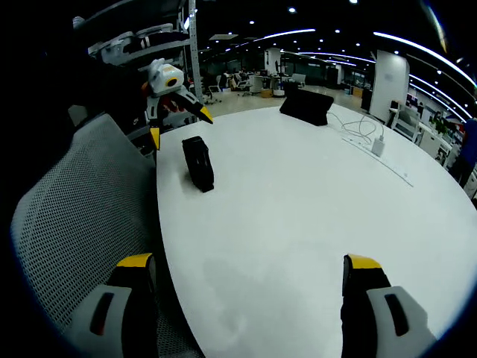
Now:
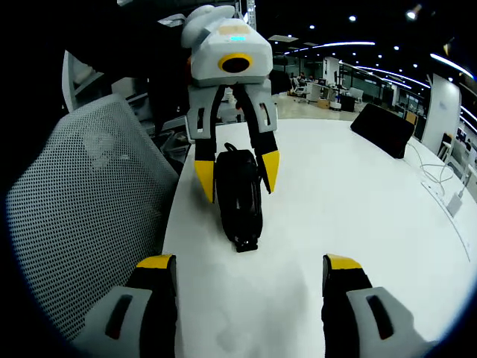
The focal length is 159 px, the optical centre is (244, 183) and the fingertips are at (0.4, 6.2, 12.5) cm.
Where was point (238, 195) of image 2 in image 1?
[197, 156]
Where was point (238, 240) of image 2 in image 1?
[202, 187]
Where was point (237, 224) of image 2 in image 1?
[199, 175]
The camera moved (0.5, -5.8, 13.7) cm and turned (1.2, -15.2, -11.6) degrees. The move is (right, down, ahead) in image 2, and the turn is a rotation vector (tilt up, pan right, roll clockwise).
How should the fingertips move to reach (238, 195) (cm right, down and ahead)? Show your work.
Same point in image 1: (197, 156)
Lens distortion: too large to triangulate
Depth by eye ≈ 14.8 cm
Right of the camera = (x − centre x) × depth / focal length = (238 − 244) × 14.8 / 159 = -0.6 cm
Down from the camera = (y − centre y) × depth / focal length = (195 − 183) × 14.8 / 159 = 1.1 cm
Offset = (right, down, depth) − fingertips = (-0.6, 1.1, 14.8) − (0.4, 6.2, 12.5) = (-1.0, -5.1, 2.3) cm
Would closing now pinch that exact spot? no
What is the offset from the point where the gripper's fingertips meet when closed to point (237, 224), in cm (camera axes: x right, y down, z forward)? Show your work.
Same point in image 1: (199, 175)
Lens distortion: small
Without the rotation = (199, 175) rotated by (-1.2, 15.2, 11.6) degrees = (244, 174)
Parallax in y = 174 − 224 = -50 px
Pixels from centre = 174 − 183 = -9 px
Depth = (focal length × move down − pixels from centre × move ahead) / parallax = (159 × (-5.8) − (-9) × 13.7) / (-50) = (-922.2 − (-123.3)) / (-50) = -798.9 / (-50) = 16.0 cm
Right of the camera = (x − centre x) × depth / focal length = (237 − 244) × 16.0 / 159 = -0.7 cm
Down from the camera = (y − centre y) × depth / focal length = (224 − 183) × 16.0 / 159 = 4.1 cm
Offset = (right, down, depth) − fingertips = (-0.7, 4.1, 16.0) − (0.4, 6.2, 12.5) = (-1.1, -2.1, 3.5) cm
Would closing now pinch that exact spot? no
